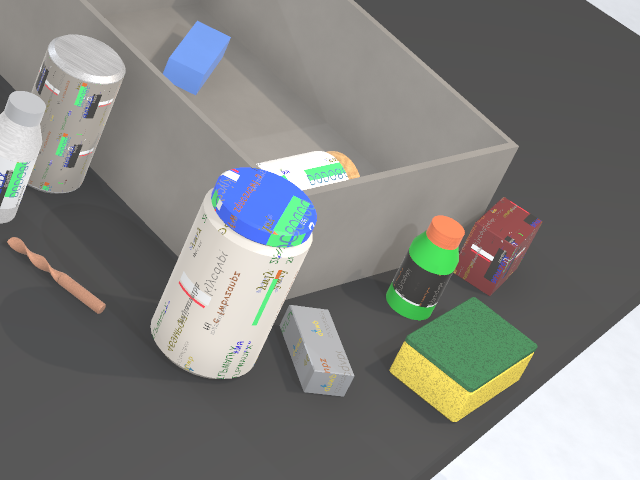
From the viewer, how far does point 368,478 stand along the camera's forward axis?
64.82 inches

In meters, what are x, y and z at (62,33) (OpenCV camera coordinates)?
(-0.221, -0.177, 1.834)

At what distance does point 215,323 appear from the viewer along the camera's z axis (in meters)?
1.632

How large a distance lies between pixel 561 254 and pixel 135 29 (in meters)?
0.459

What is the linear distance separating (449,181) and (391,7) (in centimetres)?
48.6

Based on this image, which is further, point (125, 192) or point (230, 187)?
point (125, 192)

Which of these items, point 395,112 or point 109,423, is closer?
point 109,423

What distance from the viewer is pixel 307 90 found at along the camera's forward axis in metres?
2.054

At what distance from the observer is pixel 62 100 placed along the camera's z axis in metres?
1.730

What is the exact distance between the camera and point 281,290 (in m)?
1.631

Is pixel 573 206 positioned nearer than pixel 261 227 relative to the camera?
No

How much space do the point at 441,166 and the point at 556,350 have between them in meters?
0.202

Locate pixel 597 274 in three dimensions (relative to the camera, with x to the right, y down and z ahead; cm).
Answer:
(26.2, 3.3, 201.7)

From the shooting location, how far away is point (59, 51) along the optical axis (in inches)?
68.12

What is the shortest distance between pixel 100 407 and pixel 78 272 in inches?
6.27

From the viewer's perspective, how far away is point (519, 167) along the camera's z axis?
2.123 m

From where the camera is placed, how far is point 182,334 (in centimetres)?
164.7
